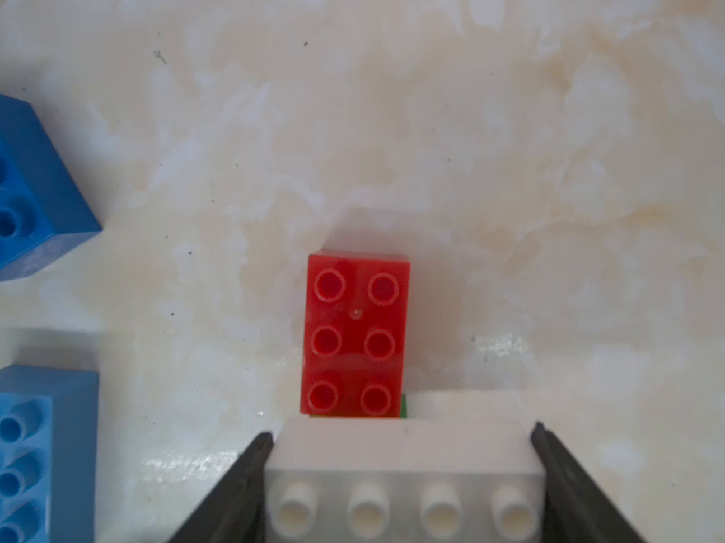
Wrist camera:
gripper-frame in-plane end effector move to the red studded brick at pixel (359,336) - 1.5 centimeters to the left, 1.2 centimeters up
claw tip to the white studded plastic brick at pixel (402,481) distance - 2.0 centimeters
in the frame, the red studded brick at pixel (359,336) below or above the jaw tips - above
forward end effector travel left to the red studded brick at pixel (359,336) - 3.2 centimeters
